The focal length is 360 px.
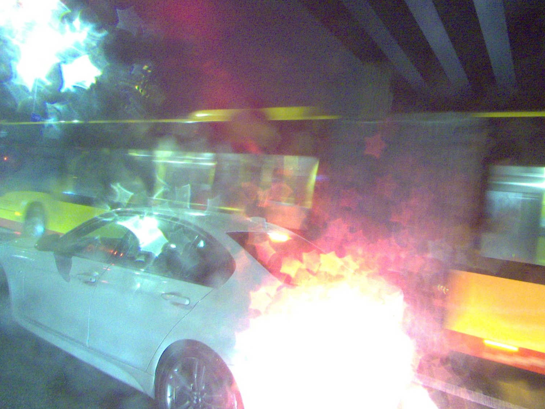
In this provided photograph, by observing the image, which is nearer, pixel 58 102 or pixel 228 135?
pixel 228 135

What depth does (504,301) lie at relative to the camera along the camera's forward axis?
3678 millimetres

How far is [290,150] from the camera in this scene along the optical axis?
4.95m

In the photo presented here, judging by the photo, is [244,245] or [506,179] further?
[506,179]

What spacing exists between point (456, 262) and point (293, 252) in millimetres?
2132

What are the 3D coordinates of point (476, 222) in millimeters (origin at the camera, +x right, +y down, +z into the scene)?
(2207, 189, 3885)

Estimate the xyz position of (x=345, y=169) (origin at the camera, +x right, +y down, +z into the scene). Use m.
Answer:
(0.93, -0.43, 4.61)

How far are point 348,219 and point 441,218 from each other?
3.54 feet

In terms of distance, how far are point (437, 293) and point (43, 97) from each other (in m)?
28.3

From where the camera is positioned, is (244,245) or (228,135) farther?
(228,135)

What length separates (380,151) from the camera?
4.44 m

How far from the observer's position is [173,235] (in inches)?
104

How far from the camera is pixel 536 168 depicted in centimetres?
374

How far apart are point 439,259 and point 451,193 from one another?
0.73 meters

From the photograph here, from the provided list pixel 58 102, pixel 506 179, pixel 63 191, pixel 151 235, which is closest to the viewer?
pixel 151 235

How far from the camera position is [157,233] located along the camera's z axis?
9.08 feet

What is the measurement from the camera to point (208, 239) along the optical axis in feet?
8.33

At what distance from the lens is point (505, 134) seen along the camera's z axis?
376 centimetres

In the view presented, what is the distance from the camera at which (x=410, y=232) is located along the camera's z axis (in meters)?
4.20

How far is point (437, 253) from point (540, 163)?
1.32 m

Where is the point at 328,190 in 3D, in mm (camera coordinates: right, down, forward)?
(723, -177, 4617)

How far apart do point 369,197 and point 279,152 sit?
4.66ft

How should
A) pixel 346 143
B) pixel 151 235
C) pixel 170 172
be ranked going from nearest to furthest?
pixel 151 235 < pixel 346 143 < pixel 170 172
